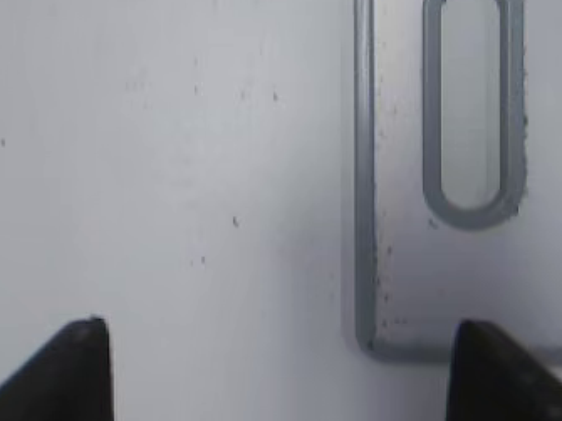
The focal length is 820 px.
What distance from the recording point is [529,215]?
33.7cm

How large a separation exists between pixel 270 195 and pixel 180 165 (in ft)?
0.133

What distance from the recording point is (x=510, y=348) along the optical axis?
0.363 ft

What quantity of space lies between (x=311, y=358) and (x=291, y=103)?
0.108 metres

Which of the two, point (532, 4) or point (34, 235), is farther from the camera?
point (34, 235)

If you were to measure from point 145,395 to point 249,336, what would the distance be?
0.171 ft

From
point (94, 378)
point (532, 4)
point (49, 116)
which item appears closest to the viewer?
point (94, 378)

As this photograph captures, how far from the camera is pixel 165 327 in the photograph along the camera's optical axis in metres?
0.356

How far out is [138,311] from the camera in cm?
35.6

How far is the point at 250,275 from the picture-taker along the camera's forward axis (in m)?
0.351

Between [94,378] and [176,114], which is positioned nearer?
[94,378]

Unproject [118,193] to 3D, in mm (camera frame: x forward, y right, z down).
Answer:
(351, -70, -7)

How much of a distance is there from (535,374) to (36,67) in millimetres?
292

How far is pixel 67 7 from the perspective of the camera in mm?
345

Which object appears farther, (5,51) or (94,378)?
(5,51)

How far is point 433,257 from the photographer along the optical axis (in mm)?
341

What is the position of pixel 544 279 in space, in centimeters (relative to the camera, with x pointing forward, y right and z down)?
(33.9, 10.7, 2.8)

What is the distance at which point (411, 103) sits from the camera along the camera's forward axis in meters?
0.335

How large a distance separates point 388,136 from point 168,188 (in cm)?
9.5

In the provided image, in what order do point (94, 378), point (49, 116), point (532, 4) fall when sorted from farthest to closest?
point (49, 116) → point (532, 4) → point (94, 378)

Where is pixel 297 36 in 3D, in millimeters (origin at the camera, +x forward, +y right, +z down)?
(340, 7, -73)

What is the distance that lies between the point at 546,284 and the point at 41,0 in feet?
0.790

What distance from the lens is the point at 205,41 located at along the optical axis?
342mm
